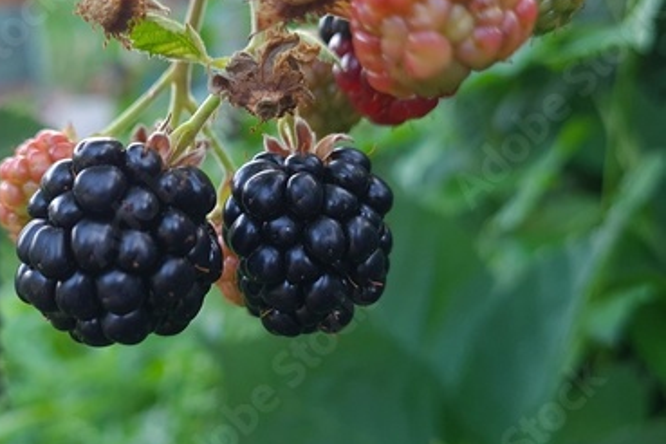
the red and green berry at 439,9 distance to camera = 167 millimeters
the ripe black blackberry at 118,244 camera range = 174 millimeters
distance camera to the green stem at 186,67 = 192 millimeters
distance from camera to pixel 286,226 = 175 millimeters
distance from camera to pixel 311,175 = 178 millimeters
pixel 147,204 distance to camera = 173 millimeters
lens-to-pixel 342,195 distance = 177 millimeters
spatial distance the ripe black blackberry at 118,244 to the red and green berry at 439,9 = 43 millimeters
